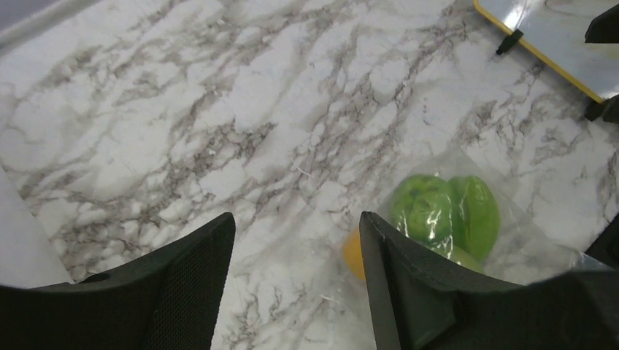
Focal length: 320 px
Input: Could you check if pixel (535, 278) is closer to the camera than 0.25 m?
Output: no
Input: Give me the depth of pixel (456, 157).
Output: 0.41 m
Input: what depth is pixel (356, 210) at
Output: 0.39 m
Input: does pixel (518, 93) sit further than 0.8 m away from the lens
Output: no
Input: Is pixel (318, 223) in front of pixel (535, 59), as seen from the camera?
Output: yes
